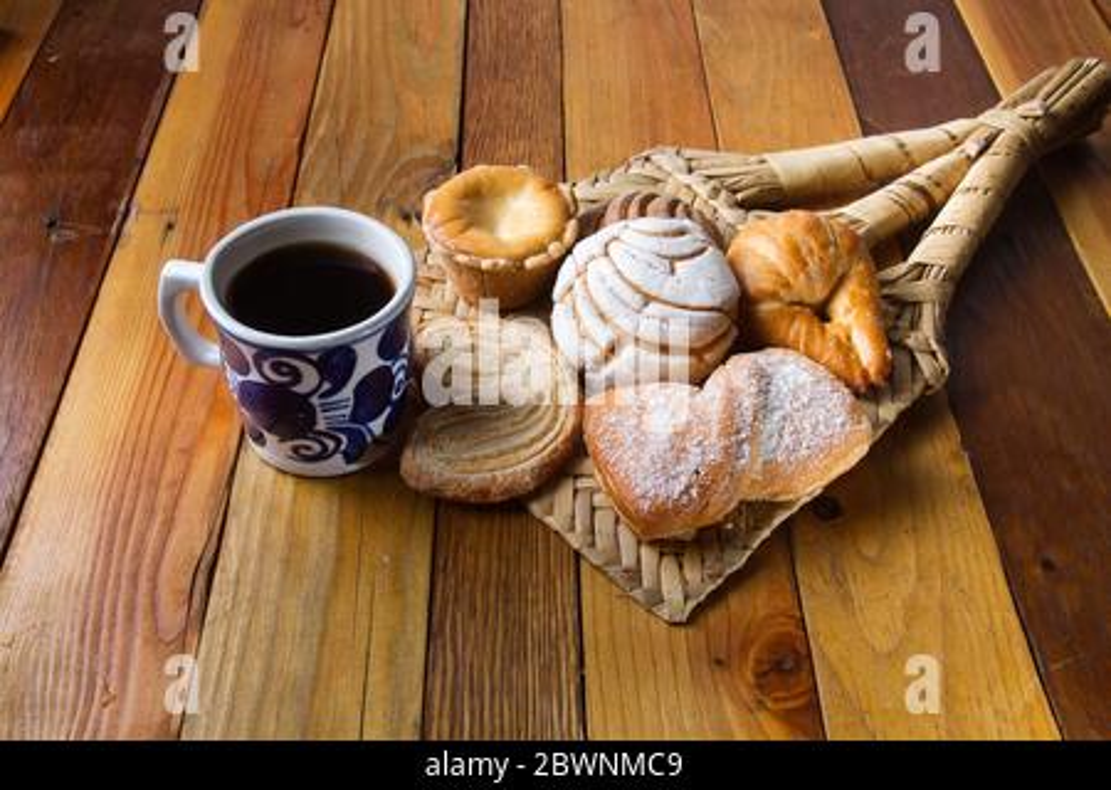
The blue and white ceramic mug is approximately 3.5 inches in width.
Based on the photo, the length of the sweet bread at (722, 440) is estimated at 4.7 inches.
The maximum extent of the black coffee is roughly 2.8 inches.
